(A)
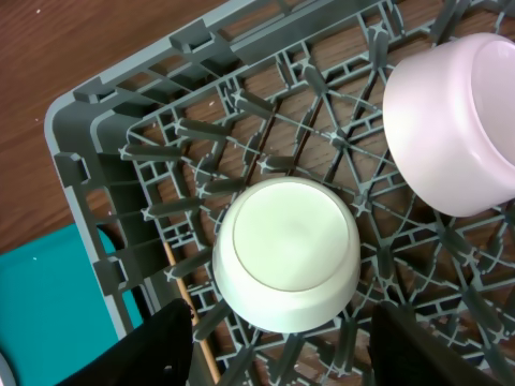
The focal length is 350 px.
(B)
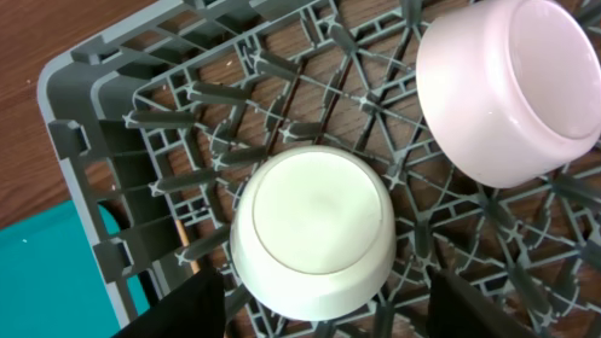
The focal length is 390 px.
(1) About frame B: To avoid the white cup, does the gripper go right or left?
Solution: left
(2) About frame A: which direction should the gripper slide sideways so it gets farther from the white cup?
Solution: left
